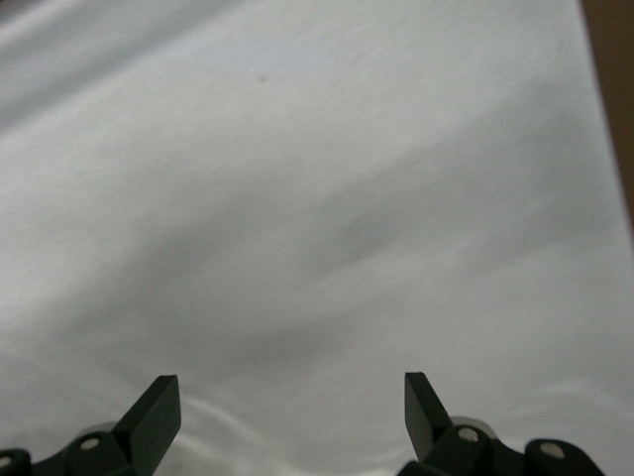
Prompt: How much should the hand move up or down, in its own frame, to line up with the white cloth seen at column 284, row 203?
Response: 7.3 centimetres up

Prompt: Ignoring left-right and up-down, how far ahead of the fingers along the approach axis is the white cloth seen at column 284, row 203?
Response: 6.0 centimetres

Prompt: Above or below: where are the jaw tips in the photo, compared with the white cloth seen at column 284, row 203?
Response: below

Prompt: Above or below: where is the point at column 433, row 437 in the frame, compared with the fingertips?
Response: below

